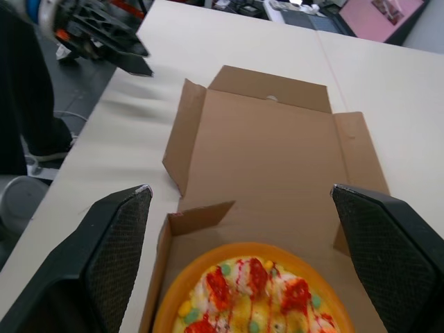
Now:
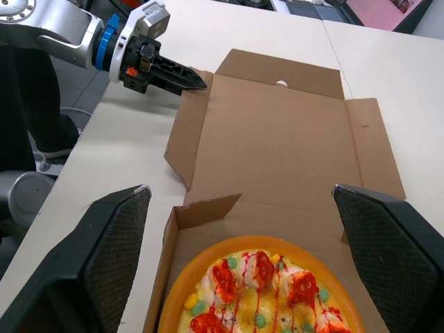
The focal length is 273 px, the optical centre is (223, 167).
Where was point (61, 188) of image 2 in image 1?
[56, 192]
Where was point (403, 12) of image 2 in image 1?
[393, 24]
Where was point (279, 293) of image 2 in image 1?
[273, 300]
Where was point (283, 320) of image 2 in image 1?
[276, 326]
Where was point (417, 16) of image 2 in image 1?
[408, 27]
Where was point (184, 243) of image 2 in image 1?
[178, 249]
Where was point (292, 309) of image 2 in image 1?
[285, 316]
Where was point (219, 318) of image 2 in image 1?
[213, 325]
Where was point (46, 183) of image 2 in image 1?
[38, 188]
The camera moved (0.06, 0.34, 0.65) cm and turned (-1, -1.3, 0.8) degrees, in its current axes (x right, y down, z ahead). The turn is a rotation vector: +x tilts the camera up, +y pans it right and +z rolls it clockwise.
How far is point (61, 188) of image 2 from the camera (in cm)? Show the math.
Match in image 1: (56, 192)
Lens distortion: small
With the camera's turn undone = (56, 192) rotated by (1, 1.3, -0.8) degrees = (65, 189)
Disparity in x = 65 − 61 = 4 px, too small to triangulate
Estimated depth ≈ 28.4 cm
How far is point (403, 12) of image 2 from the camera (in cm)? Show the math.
Match in image 1: (393, 24)
Lens distortion: small
With the camera's turn undone = (393, 24) rotated by (1, 1.3, -0.8) degrees = (401, 13)
Disparity in x = 401 − 403 = -2 px, too small to triangulate
Estimated depth ≈ 87.7 cm
